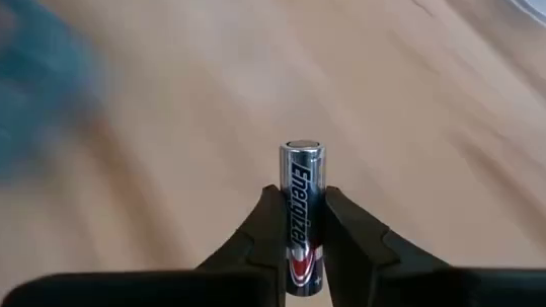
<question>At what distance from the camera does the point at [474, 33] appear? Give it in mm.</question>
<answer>Roughly 169 mm from the viewpoint.</answer>
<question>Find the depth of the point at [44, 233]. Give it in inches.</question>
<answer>It's about 10 in away.</answer>
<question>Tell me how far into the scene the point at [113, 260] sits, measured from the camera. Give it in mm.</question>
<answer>233 mm or so.</answer>
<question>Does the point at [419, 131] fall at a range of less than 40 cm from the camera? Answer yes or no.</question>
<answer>Yes.</answer>
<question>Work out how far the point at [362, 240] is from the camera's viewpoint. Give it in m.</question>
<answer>The depth is 0.07 m.</answer>
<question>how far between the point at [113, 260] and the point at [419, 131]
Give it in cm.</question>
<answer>Around 22 cm, point to point.</answer>
